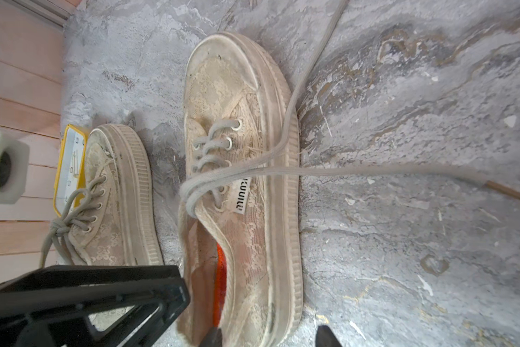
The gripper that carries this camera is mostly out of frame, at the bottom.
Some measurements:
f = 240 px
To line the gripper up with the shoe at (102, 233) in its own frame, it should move 0.191 meters left and 0.056 meters down.
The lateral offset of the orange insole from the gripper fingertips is 0.045 meters left.
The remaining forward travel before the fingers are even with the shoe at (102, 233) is 0.160 meters.
